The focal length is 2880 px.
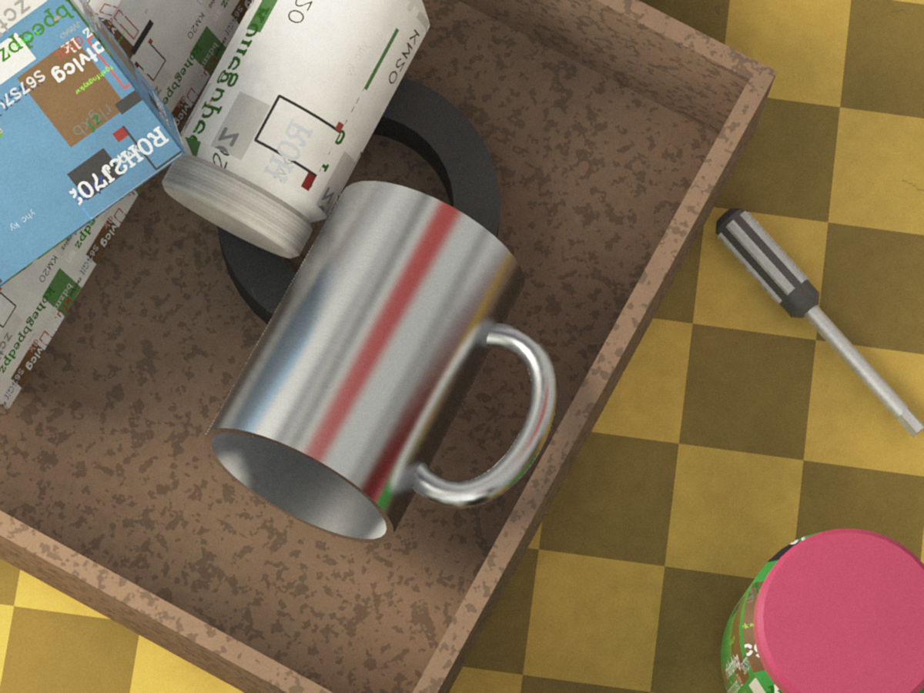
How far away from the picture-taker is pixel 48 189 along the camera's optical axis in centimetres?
103.0

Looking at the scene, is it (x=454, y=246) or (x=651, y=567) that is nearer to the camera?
(x=454, y=246)

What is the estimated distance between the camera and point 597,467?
1146 mm

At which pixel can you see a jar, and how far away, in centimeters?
(292, 114), 108.0 centimeters

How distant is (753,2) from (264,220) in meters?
0.247

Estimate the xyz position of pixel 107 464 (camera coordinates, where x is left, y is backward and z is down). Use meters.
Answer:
(0.140, -1.137, 0.047)

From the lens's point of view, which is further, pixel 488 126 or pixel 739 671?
pixel 488 126

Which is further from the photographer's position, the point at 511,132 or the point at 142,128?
the point at 511,132

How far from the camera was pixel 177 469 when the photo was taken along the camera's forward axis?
3.730 ft

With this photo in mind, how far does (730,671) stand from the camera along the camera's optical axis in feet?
3.599

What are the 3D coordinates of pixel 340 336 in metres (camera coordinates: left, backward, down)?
(0.044, -1.040, -0.004)

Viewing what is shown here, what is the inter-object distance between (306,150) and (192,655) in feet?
0.644

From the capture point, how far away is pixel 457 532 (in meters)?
1.133

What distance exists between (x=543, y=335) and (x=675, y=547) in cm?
10.0

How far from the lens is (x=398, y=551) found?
1.131 m

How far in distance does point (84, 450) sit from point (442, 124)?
193 mm

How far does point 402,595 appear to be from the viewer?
112.6 cm

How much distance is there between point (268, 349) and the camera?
3.450 feet

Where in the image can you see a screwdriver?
(802, 302)
